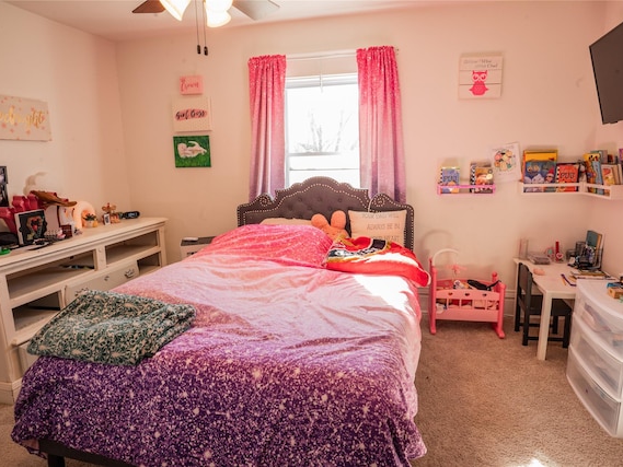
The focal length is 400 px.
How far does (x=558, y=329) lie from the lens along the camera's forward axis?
3233mm

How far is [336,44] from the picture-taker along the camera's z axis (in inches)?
136

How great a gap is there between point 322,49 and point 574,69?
2.02 meters

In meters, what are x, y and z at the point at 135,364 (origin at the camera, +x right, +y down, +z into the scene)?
(-0.70, 0.52, 1.61)

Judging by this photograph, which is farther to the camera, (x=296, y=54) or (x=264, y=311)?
(x=296, y=54)

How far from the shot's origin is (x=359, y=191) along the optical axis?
345cm

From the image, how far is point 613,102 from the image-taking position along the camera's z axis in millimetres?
2522

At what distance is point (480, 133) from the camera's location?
3303 mm

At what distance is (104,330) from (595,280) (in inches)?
108

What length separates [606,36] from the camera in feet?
7.96

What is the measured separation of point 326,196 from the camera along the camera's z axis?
11.6 feet

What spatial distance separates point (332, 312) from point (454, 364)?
48.3 inches

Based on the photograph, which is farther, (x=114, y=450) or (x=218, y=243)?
(x=218, y=243)

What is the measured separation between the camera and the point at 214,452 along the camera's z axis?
1499 millimetres

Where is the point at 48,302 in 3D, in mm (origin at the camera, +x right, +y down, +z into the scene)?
(-1883, 494, 2906)

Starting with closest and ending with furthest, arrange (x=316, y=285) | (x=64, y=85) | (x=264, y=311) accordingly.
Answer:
(x=264, y=311) < (x=316, y=285) < (x=64, y=85)

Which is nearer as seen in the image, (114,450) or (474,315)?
(114,450)

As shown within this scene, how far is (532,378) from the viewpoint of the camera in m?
2.51

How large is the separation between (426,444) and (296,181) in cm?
255

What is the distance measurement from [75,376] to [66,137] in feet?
8.28

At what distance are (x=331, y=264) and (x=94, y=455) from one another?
1.67 m

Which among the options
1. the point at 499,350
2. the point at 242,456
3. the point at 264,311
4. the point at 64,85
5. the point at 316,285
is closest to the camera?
the point at 242,456

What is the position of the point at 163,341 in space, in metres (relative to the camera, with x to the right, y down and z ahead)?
(-0.62, 0.46, 1.69)
